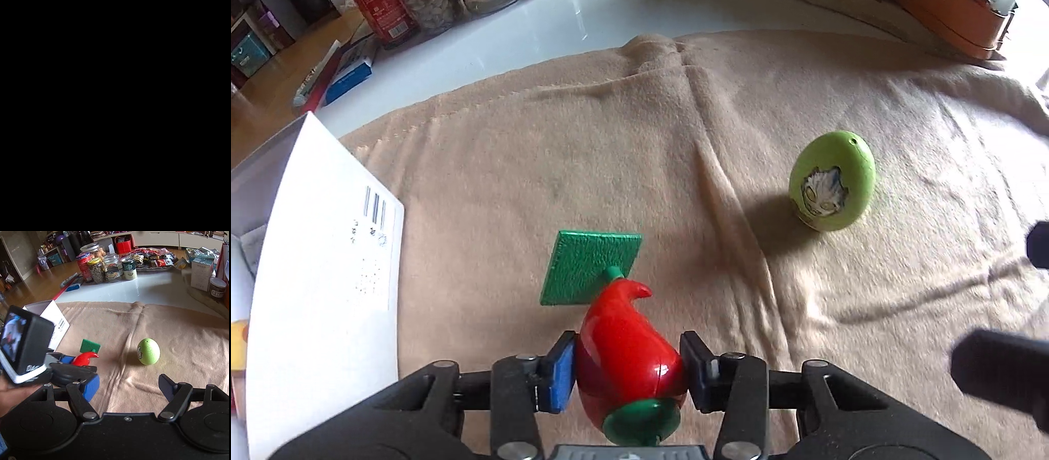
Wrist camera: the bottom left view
Am I right that the green egg @ (148, 351) is wider than 2.5 centimeters? Yes.
How far is the green egg @ (148, 351) from me, looking through this camera? No need to be exact. Roughly 24 centimeters.
